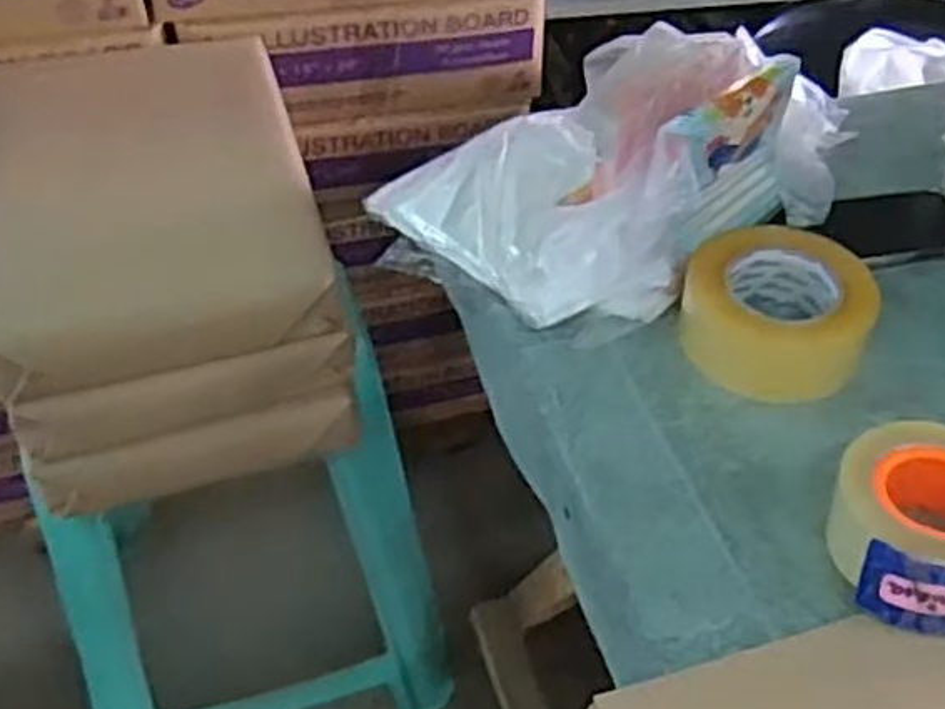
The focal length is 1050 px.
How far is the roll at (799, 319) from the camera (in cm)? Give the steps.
Edge pixels: (680, 312), (880, 312)
Real span ≈ 13.7 cm
Span in the image = 880 − 680 = 200 px
Depth = focal length × real span ÷ span in the image = 1050 × 13.7 ÷ 200 = 71.9 cm
